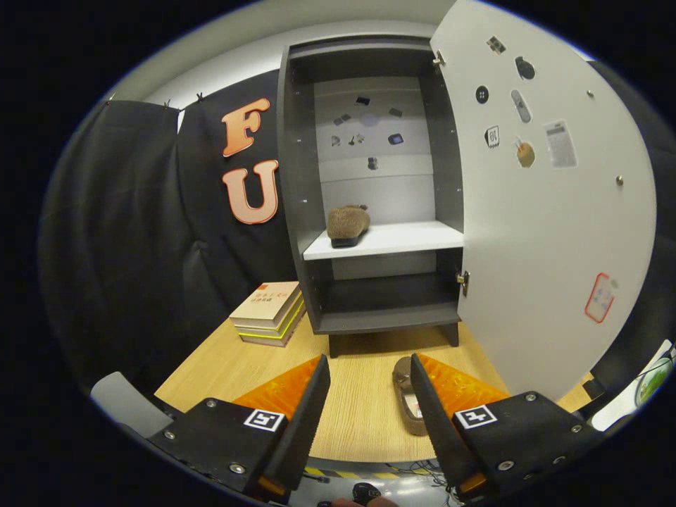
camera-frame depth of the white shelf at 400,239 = 46 centimetres
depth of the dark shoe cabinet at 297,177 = 45 centimetres
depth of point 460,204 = 44 centimetres
